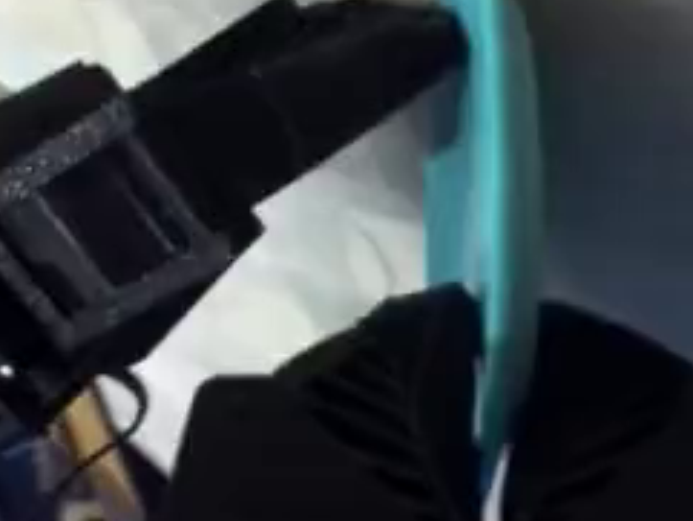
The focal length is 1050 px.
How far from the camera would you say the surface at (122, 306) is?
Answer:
220 mm
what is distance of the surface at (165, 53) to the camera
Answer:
399 mm
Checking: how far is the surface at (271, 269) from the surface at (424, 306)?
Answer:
241 mm
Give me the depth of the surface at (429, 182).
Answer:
246 mm
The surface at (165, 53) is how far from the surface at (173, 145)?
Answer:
206 mm
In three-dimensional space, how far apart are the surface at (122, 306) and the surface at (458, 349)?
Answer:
84 mm
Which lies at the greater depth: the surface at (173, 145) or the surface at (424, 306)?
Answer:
The surface at (173, 145)
